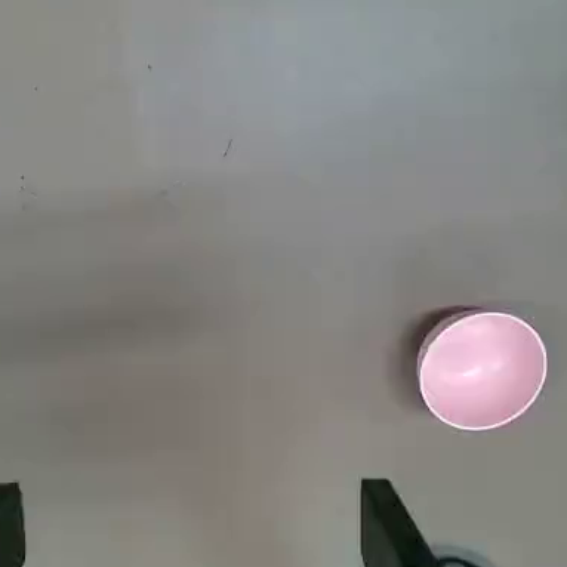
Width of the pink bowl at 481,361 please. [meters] 0.116 m
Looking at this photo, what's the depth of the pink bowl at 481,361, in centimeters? 54.5 cm
